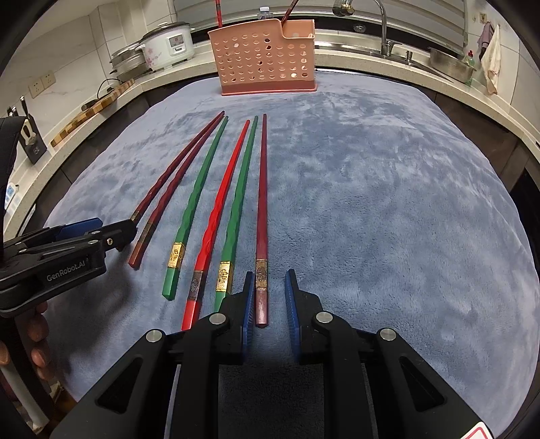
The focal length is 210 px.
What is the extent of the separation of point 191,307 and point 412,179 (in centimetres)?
19.8

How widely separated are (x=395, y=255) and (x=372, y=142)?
0.427 ft

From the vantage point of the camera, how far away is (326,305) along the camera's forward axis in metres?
0.106

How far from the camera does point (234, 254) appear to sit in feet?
0.427

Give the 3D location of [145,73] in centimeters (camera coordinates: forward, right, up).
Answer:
(67.0, -61.2, 74.5)

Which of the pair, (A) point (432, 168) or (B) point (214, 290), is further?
(A) point (432, 168)

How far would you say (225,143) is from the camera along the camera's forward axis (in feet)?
0.700

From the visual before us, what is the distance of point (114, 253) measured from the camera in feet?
0.469

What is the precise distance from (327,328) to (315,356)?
0.45 inches

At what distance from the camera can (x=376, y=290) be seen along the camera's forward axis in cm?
10.6

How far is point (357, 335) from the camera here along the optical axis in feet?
0.206

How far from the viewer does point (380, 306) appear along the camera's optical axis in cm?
10.0

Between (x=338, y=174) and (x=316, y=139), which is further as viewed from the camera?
(x=316, y=139)

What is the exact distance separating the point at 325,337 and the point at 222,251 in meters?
0.085

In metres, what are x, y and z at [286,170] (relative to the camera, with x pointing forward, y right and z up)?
(0.173, 0.013, 0.048)

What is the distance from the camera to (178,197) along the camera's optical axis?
171 millimetres

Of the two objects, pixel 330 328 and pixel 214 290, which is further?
pixel 214 290

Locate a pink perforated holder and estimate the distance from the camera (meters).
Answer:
(266, 57), 0.267 meters

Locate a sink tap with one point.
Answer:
(384, 27)
